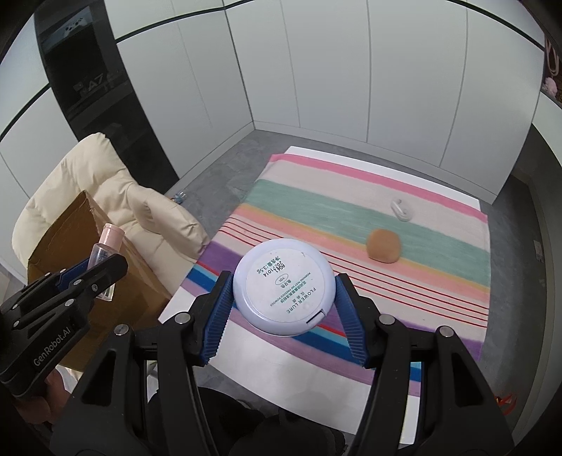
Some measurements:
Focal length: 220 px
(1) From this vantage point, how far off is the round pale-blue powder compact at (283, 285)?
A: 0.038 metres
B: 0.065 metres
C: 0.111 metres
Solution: C
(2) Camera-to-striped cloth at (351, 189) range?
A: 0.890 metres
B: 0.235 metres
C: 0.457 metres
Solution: C
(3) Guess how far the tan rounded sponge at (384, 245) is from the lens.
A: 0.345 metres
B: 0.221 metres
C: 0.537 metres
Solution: A
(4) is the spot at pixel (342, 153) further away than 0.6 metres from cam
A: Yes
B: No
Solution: A
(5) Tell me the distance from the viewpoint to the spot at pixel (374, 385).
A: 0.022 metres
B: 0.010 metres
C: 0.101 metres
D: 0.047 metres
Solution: D
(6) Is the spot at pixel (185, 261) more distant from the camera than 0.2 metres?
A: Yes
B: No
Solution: A
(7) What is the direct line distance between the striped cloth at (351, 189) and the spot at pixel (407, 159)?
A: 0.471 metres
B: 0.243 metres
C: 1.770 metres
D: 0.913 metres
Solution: D
